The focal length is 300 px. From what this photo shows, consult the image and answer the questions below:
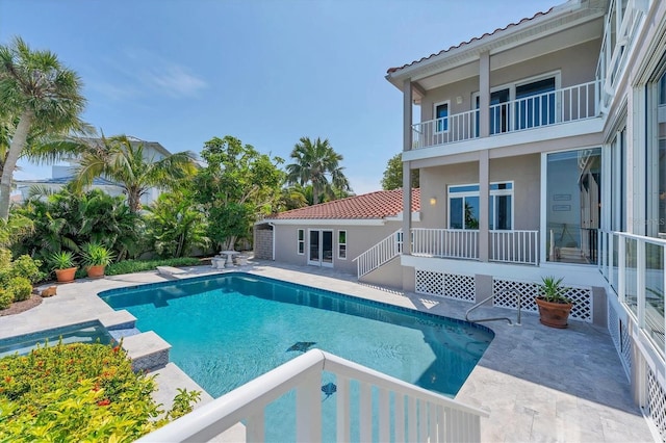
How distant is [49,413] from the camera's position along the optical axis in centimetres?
222

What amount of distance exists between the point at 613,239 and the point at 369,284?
8.50 metres

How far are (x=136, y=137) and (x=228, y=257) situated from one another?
13463mm

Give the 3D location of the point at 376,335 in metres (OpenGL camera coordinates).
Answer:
(1.23, -3.23, -8.48)

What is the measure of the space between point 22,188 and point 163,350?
2562 cm

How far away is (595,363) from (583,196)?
17.1 ft

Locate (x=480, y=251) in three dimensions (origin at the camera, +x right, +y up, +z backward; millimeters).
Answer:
(4890, -985, -9922)

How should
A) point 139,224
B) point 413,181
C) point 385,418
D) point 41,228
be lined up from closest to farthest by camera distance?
point 385,418
point 41,228
point 139,224
point 413,181

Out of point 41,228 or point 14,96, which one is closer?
point 14,96

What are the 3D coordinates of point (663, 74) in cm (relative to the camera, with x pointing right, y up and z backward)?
(448, 200, -405)

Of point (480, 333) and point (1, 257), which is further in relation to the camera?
point (1, 257)

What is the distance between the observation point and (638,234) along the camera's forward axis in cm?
459

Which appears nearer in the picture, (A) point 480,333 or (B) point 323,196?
(A) point 480,333

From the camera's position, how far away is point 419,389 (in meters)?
1.90

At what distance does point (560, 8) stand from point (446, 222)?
24.2 feet

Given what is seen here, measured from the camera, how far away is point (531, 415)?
4.47m

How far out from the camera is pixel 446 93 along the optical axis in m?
12.2

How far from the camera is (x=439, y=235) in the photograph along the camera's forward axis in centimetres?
1181

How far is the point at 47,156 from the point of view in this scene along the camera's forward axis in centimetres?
1460

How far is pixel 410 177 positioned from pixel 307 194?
18.7 meters

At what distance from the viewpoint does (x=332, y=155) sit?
2952 cm

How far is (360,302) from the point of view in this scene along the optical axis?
36.6 ft

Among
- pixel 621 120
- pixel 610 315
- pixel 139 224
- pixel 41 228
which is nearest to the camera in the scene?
pixel 621 120
